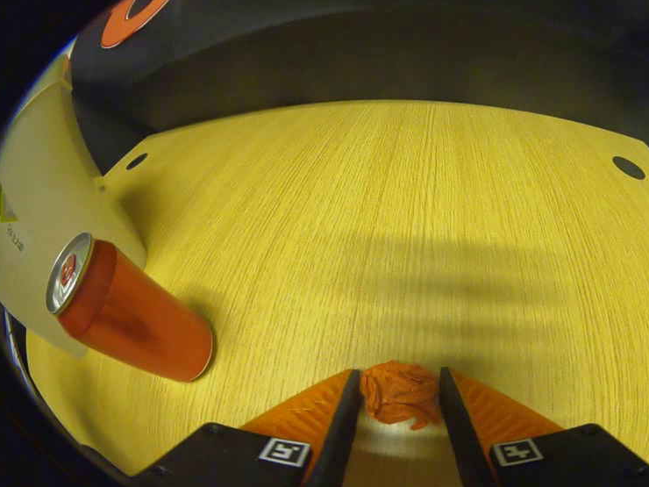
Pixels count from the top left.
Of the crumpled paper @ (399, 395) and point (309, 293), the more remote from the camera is point (309, 293).
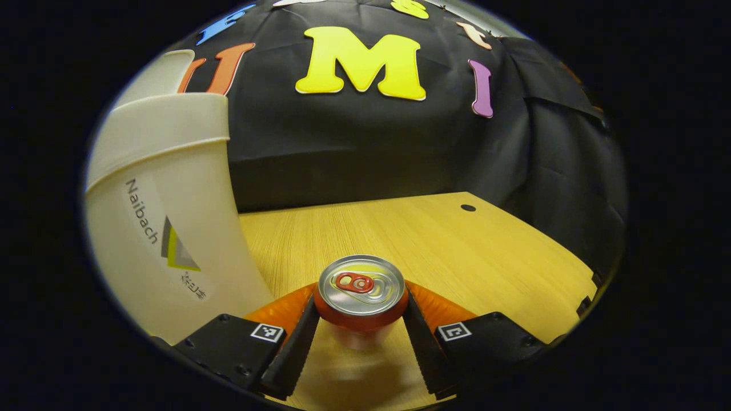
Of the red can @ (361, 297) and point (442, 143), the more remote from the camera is point (442, 143).
